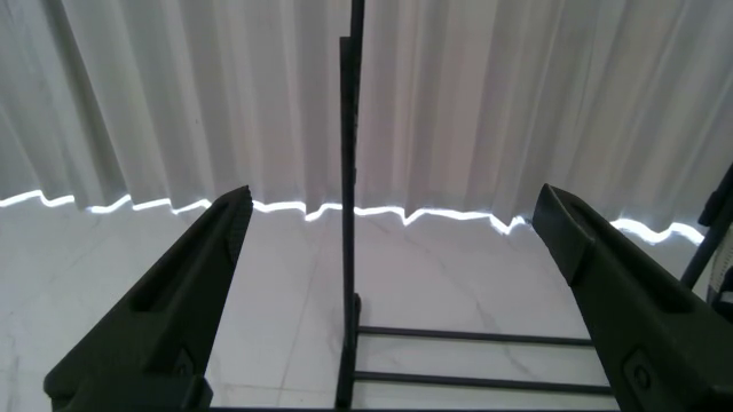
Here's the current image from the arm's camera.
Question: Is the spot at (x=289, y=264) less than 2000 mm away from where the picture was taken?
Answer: Yep.

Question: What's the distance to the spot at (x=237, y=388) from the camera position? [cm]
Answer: 84.9 cm.

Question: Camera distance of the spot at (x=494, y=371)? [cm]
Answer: 91.2 cm.

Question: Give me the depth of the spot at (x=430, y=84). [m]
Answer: 1.250 m.

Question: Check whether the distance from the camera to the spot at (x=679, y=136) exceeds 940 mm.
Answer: Yep.

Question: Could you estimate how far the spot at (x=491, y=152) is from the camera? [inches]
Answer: 54.1 in.

